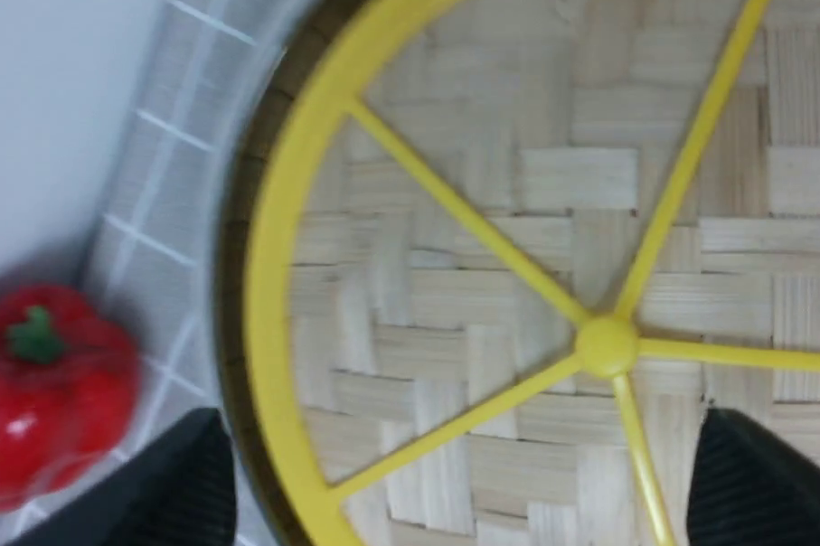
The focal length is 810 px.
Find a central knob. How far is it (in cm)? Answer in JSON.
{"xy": [606, 344], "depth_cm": 19.6}
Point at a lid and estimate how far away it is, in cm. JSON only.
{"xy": [811, 183], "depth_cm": 18.7}
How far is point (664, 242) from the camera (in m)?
0.20
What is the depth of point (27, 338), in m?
0.30
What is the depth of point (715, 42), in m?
0.19
